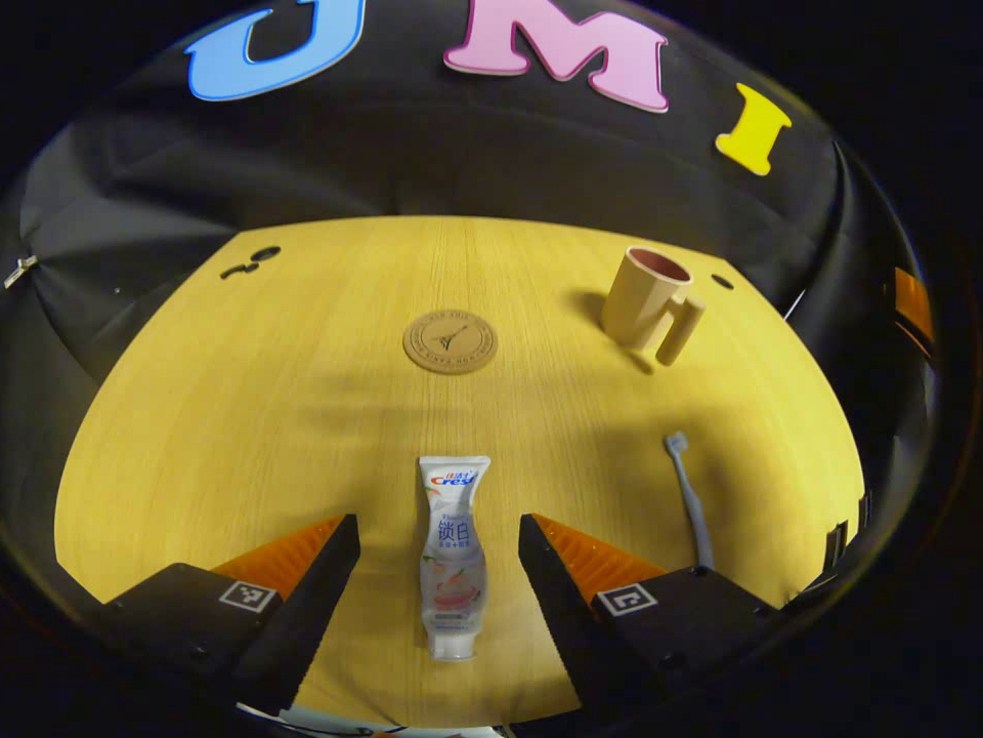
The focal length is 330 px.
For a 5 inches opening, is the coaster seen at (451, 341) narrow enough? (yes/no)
yes
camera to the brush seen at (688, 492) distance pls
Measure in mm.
roughly 198 millimetres
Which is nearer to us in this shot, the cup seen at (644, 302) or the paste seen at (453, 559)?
the paste
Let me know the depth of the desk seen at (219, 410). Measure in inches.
roughly 9.7 inches
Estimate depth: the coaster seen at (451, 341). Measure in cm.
roughly 31.6 centimetres
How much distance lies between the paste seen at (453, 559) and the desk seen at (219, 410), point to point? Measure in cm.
roughly 24.0 centimetres
